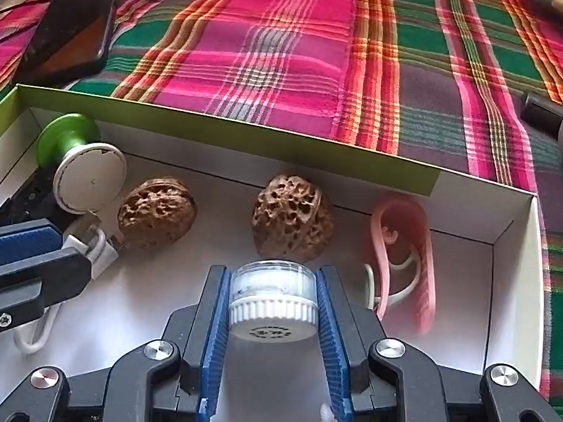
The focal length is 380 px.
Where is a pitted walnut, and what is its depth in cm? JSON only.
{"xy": [294, 215], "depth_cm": 12.1}
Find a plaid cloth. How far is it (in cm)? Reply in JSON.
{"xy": [383, 53], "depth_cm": 22.2}
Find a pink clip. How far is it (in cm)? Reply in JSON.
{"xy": [396, 217], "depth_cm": 12.7}
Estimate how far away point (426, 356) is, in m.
0.074
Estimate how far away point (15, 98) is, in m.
0.165
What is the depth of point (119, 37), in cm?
25.1
